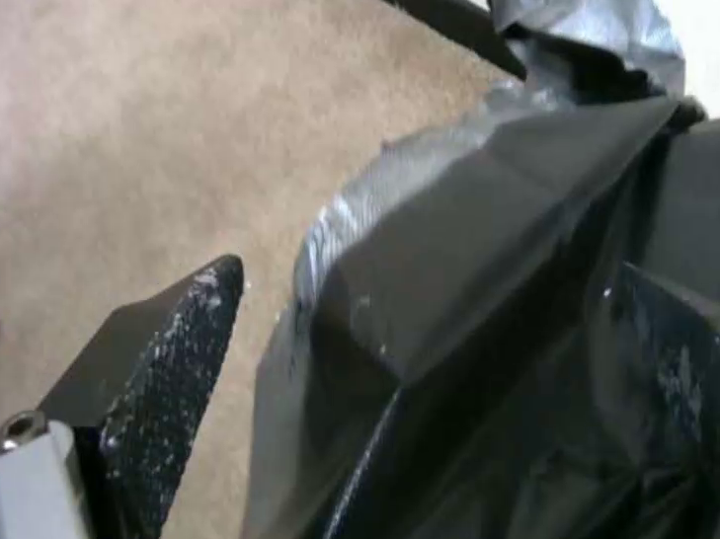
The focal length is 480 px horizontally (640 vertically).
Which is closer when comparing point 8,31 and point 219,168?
point 219,168

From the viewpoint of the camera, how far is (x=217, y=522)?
0.457 metres

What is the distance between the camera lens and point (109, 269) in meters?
0.611

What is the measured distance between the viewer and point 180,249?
1.966 feet

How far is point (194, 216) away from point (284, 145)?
13.2 cm

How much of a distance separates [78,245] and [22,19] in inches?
19.53

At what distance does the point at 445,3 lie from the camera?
2.060 ft

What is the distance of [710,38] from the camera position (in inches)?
15.70

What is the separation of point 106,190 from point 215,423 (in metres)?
0.330

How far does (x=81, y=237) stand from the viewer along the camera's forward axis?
2.113 ft

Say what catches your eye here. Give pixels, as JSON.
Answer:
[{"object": "trash bag", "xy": [516, 286]}]

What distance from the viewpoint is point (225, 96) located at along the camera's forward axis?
2.311 ft

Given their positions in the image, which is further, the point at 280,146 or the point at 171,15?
the point at 171,15

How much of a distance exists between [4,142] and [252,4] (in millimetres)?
407

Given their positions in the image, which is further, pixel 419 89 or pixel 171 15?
pixel 171 15

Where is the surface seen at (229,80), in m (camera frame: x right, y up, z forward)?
(-0.191, 0.211, 0.718)

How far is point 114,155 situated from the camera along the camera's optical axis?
70.0 cm

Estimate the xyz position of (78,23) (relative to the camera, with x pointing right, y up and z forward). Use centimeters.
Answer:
(-49.6, 32.8, 87.1)
